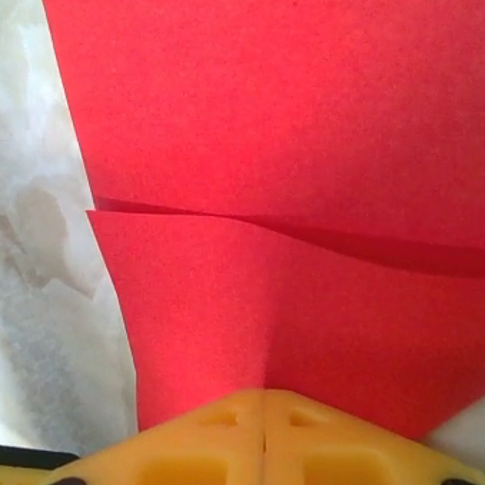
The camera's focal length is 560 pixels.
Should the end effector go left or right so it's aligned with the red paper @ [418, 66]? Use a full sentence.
The side of the gripper that the red paper @ [418, 66] is on is the right.

